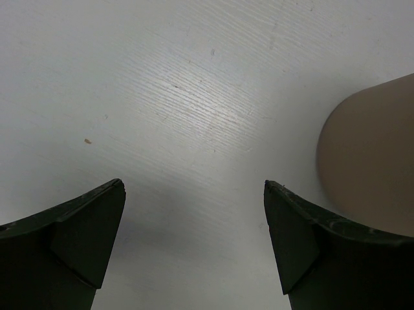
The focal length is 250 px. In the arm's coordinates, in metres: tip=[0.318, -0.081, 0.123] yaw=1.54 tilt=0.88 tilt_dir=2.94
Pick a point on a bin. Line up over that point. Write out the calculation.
Bin: pixel (368, 161)
Where the gripper would land: (175, 171)
Error right in the picture ~ 0.149 m
Error up in the picture ~ 0.013 m
Picture right, in the arm's axes = (cos(yaw), sin(yaw)) = (cos(1.54), sin(1.54)) = (0.031, 1.000)
Picture up, in the arm's axes = (-sin(yaw), cos(yaw)) = (-1.000, 0.031)
Move = error right * picture right + error up * picture up = 0.149 * (0.031, 1.000) + 0.013 * (-1.000, 0.031) = (-0.008, 0.149) m
Target = tip + move = (0.318, -0.081) + (-0.008, 0.149) = (0.310, 0.068) m
Distance to move = sqrt((-0.008)**2 + 0.149**2) = 0.149 m
Lined up to begin with (within 0.02 m)? 0.149 >= 0.02, so no
